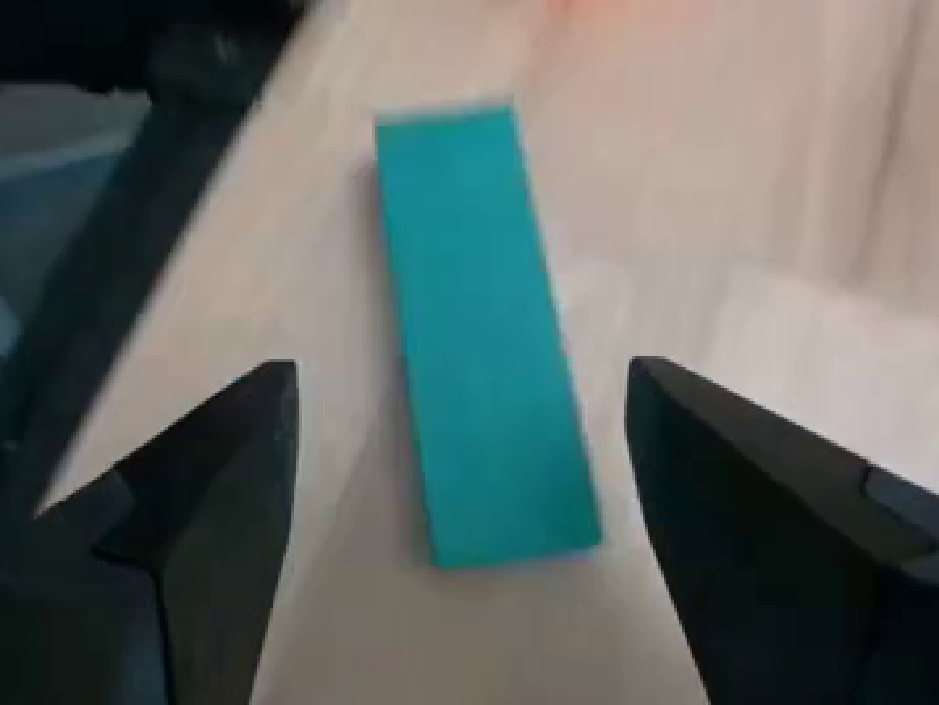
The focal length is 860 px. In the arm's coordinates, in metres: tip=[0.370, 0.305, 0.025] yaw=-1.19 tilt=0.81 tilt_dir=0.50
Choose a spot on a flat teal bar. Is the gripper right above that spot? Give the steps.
Flat teal bar: pixel (486, 331)
Spot straight below the gripper: (473, 422)
Gap right in the picture ≈ 0.002 m
Gap up in the picture ≈ 0.014 m
Picture right, in the arm's axes = (cos(yaw), sin(yaw)) = (cos(-1.19), sin(-1.19)) = (0.372, -0.928)
Picture up, in the arm's axes = (-sin(yaw), cos(yaw)) = (0.928, 0.372)
Move = gap right * picture right + gap up * picture up = 0.002 * (0.372, -0.928) + 0.014 * (0.928, 0.372) = (0.014, 0.003) m
Goal = tip + move = (0.370, 0.305) + (0.014, 0.003) = (0.384, 0.308) m
Distance to move = sqrt(0.014^2 + 0.003^2) = 0.014 m
Lined up (within 0.02 m)? 0.014 < 0.02, so yes
